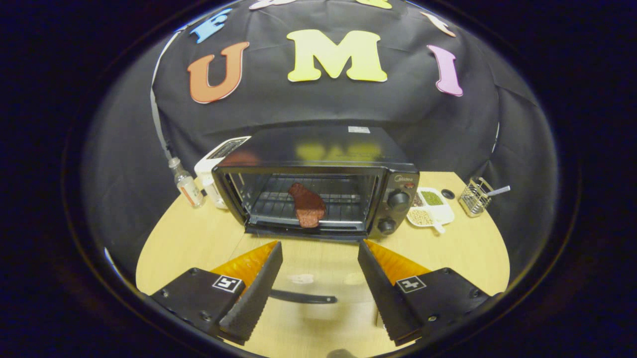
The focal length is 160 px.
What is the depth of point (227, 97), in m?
0.464
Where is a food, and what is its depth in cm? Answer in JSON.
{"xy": [307, 205], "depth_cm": 31.8}
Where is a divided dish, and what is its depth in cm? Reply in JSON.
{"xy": [431, 208], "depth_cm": 36.2}
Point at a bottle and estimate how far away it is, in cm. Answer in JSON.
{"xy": [187, 185], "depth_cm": 35.7}
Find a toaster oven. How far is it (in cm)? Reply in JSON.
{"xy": [319, 184], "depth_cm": 43.4}
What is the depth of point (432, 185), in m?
0.466
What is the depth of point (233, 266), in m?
0.086
